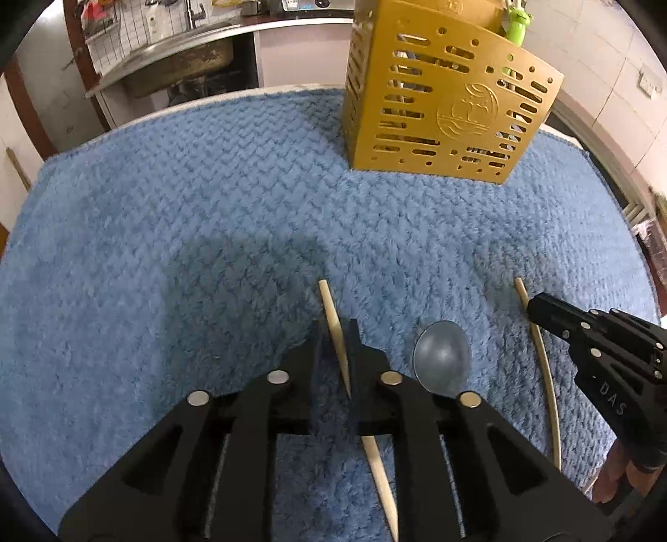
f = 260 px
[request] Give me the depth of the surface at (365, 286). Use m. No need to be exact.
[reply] 0.14 m
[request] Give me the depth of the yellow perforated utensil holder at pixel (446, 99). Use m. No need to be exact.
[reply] 0.13 m
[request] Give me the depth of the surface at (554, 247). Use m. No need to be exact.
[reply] 0.17 m
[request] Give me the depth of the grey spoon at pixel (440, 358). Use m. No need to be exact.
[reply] 0.12 m
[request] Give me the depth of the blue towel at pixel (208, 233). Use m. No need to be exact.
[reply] 0.15 m
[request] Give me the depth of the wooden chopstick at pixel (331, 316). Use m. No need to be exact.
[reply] 0.13 m
